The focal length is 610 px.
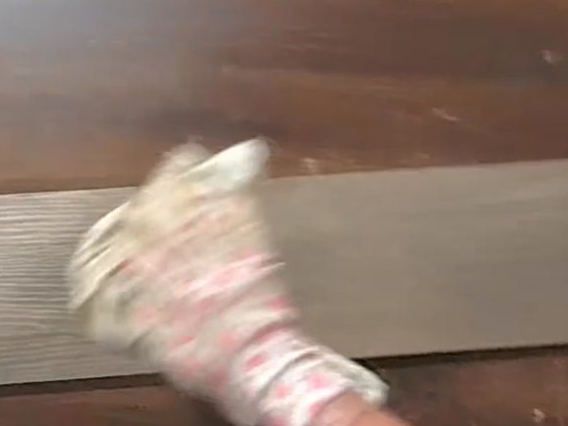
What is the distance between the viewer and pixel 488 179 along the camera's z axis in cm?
52.2

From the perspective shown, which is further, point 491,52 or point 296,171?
point 491,52

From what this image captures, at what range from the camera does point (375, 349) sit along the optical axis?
477 millimetres

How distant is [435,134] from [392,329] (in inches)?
6.24

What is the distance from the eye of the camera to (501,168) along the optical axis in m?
0.526

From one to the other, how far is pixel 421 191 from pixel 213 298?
0.662 feet

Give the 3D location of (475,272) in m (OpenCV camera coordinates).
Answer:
(0.143, 0.045, 0.511)

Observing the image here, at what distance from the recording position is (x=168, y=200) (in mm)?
430

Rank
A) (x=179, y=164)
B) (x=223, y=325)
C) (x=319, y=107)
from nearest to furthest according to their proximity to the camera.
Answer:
(x=223, y=325)
(x=179, y=164)
(x=319, y=107)

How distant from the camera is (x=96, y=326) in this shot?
415mm

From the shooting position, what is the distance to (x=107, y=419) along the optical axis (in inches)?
17.07

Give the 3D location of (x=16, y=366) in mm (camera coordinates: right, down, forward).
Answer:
(-194, 112, 417)

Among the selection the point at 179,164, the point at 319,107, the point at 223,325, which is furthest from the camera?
the point at 319,107

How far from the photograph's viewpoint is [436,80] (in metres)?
0.518

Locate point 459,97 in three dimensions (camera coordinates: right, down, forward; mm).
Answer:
(135, -93, 520)

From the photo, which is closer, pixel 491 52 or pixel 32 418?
pixel 32 418

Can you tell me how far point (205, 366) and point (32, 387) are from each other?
13.5cm

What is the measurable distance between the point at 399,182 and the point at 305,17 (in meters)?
0.152

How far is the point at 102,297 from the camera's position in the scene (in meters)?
0.412

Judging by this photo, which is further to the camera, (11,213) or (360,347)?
(360,347)

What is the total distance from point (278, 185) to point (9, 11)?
251mm

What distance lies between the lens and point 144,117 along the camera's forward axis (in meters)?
0.478

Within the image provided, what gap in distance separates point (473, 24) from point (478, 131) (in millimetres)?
87
